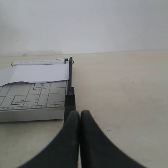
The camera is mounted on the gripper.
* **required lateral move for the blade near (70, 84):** Left.
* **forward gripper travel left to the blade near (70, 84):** 308 mm.
